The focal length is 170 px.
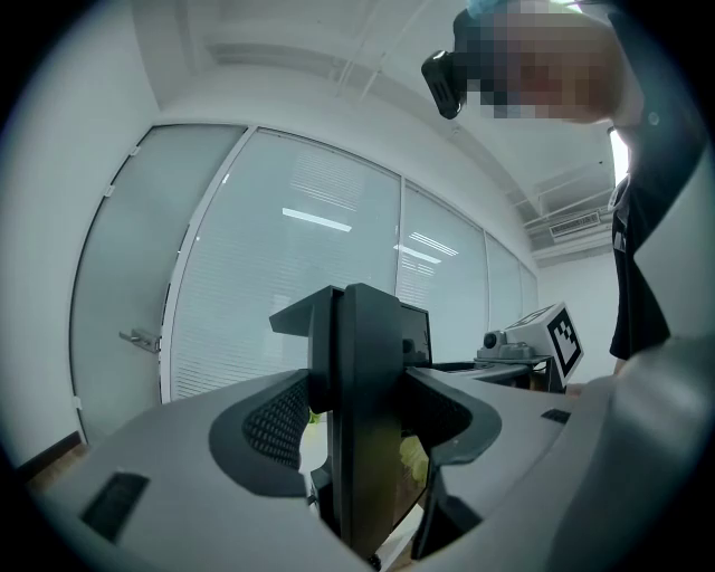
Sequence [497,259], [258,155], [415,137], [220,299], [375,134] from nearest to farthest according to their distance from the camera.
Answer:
[220,299] → [258,155] → [375,134] → [415,137] → [497,259]

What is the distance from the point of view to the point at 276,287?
73.1cm

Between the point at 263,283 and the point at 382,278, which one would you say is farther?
the point at 382,278

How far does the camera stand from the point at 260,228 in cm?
73.0

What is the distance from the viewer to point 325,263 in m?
0.832

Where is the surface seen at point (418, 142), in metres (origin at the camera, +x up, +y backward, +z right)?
(1.408, -1.291, 0.587)

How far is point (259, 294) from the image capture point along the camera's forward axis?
0.699 metres

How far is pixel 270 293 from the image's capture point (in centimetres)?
71.9

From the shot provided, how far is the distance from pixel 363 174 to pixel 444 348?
4.226ft

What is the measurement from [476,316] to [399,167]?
1.358 m

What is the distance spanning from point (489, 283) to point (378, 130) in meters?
1.712

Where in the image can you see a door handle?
(140, 339)

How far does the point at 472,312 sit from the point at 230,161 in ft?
6.362

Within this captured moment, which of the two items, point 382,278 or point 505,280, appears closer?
point 382,278

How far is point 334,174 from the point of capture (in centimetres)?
92.0

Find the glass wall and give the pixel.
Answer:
(291, 257)

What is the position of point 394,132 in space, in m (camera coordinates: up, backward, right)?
(1.401, -1.190, 0.334)

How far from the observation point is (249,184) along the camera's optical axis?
2.365 feet

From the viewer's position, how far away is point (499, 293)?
4.740ft
